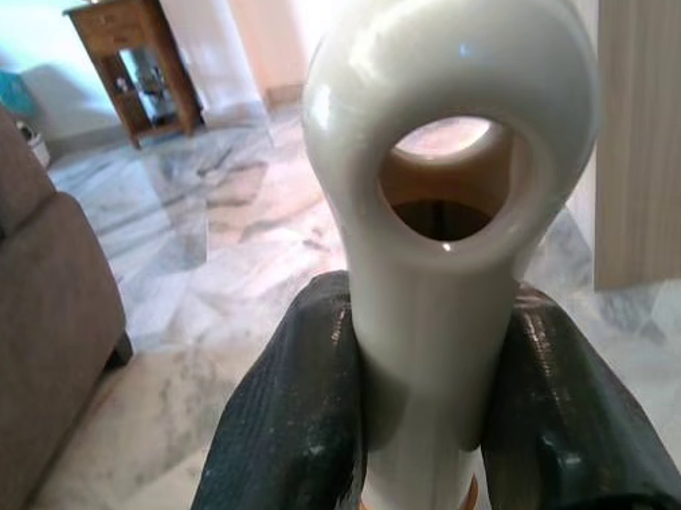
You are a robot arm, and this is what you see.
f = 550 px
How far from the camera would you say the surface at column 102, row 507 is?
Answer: Close to 106.0 centimeters.
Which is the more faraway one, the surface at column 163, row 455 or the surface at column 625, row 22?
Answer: The surface at column 163, row 455 is the farther one.
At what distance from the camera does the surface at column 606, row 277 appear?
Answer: Depth: 115.1 centimeters.
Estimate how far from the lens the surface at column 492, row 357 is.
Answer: That's 7.0 centimeters.
